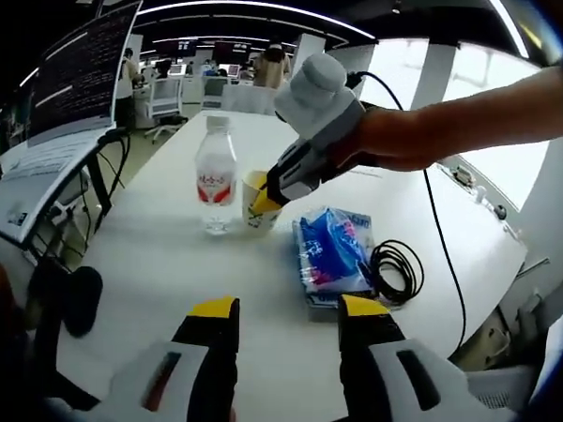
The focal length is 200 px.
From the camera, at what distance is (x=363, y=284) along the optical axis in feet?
0.74

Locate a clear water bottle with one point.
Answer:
[216,181]

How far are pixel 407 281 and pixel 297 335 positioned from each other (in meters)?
0.21

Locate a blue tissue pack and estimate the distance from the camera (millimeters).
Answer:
(332, 251), 261 millimeters

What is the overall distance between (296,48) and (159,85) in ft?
14.07

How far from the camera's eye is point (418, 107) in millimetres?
2311

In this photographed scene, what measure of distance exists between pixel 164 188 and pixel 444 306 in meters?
0.59

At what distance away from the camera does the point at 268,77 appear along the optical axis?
2.23m

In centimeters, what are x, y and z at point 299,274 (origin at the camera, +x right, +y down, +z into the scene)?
(2.3, 8.2, 24.6)

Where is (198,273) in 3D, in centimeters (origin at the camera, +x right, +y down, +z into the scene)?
(-10.9, 8.1, 23.4)

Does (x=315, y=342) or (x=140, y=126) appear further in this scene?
(x=140, y=126)

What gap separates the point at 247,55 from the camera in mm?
2546

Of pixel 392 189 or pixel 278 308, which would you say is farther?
pixel 392 189

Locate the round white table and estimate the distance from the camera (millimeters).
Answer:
(152, 270), 216 millimeters

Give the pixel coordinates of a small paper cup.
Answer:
(251, 214)

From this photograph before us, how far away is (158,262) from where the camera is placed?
0.751 feet

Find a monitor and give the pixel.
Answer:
[77,73]

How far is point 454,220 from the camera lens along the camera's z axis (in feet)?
1.68

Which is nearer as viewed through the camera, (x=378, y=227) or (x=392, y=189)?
(x=378, y=227)

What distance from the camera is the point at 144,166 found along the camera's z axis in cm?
40.4

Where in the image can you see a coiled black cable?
(396, 268)

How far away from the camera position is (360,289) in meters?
0.23

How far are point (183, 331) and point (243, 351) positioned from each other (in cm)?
14.2
